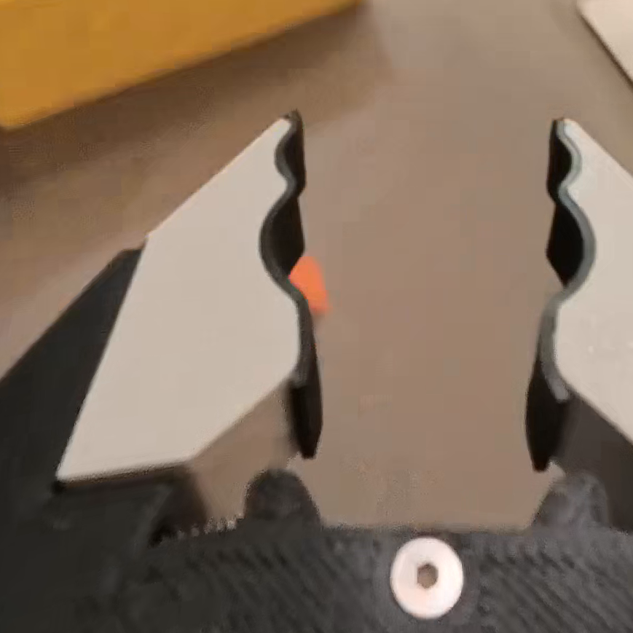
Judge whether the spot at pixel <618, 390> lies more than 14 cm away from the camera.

no

